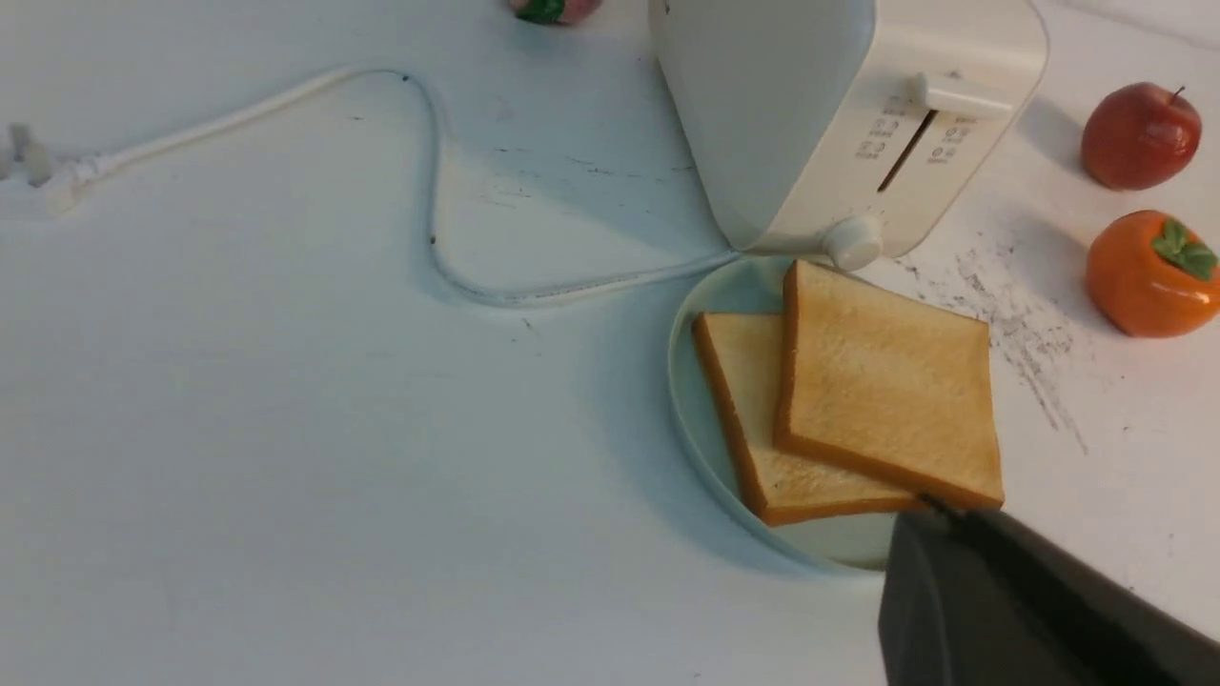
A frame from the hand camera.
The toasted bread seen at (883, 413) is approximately 4.5 inches in width.
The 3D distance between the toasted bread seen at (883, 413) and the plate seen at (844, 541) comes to 2.6 inches.
